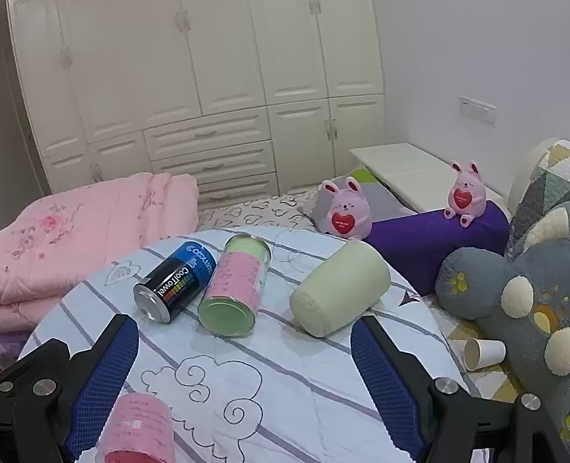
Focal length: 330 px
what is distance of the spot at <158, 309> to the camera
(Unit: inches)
14.7 inches.
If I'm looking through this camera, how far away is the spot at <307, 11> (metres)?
1.668 metres.
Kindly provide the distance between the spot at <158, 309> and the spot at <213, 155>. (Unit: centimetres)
174.2 centimetres.
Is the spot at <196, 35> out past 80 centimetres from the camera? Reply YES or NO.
YES.
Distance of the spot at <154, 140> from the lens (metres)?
1.885 metres.
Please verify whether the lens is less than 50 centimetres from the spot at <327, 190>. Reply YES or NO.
NO.
